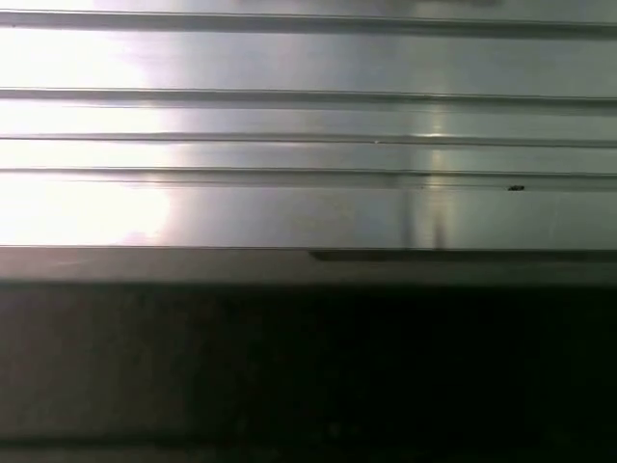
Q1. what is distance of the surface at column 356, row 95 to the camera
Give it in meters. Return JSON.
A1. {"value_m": 0.197}

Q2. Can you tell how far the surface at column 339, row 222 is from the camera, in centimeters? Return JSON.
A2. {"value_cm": 20.4}

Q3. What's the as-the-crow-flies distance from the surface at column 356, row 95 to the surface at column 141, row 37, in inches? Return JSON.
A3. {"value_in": 4.5}

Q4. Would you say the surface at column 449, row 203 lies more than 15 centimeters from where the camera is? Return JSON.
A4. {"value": true}

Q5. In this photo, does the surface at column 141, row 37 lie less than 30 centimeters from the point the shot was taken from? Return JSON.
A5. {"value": true}

